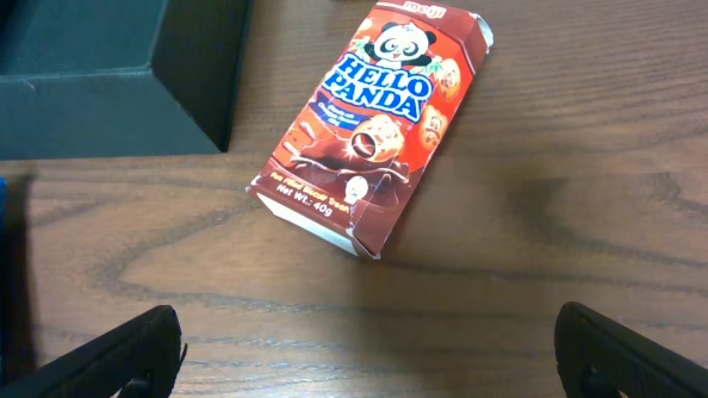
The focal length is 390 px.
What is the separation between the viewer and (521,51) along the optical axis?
24.6 cm

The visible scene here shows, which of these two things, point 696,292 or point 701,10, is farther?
point 701,10

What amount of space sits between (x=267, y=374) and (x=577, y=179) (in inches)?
7.62

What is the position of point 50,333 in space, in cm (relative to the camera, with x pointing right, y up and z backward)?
(-16.2, -7.1, -20.9)

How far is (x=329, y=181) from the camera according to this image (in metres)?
0.18

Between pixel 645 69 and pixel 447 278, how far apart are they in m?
0.18

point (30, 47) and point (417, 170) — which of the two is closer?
point (417, 170)

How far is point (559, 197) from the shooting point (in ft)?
0.68

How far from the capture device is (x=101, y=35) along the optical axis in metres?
0.28

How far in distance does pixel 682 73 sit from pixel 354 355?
0.838 feet

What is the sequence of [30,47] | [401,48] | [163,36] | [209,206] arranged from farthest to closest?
[30,47] > [209,206] > [401,48] > [163,36]

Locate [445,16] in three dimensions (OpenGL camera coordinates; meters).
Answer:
(0.049, 0.099, -0.205)

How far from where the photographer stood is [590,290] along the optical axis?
0.19m

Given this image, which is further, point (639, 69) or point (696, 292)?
point (639, 69)

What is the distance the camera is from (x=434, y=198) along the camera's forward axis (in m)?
0.21

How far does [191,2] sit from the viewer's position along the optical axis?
0.20 metres

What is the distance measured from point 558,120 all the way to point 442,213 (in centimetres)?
9.2

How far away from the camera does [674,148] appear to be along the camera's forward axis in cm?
21.2

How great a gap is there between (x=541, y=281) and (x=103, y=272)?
23.7cm

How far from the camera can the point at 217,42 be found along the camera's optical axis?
23.3 cm

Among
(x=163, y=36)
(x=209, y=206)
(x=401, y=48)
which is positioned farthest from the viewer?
(x=209, y=206)

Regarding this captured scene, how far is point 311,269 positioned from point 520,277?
0.354 ft

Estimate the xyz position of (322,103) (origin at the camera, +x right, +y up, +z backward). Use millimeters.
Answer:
(-16, 49, -197)
